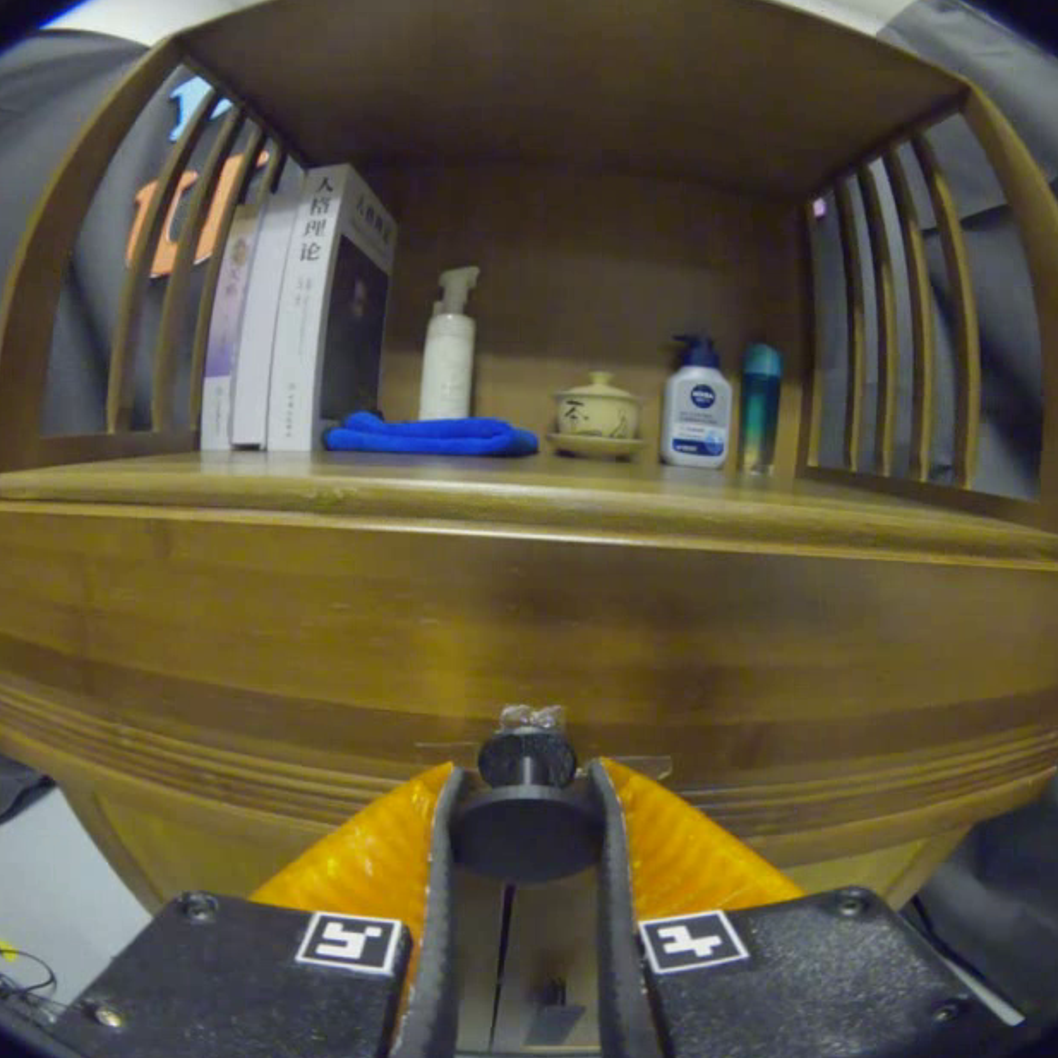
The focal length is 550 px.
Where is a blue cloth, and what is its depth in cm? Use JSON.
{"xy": [446, 438], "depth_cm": 37.0}
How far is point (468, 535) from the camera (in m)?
0.144
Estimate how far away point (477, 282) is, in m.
0.467
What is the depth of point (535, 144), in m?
0.388
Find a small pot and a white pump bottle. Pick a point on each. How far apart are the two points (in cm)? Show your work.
Small pot: at (599, 412), depth: about 42.5 cm
White pump bottle: at (446, 355), depth: about 44.3 cm
Difference across the image: about 14.3 cm
Depth difference = 44.3 - 42.5 = 1.8 cm
Total distance = sqrt(difference across the image^2 + depth difference^2) = sqrt(14.3^2 + 1.8^2) = 14.4 cm
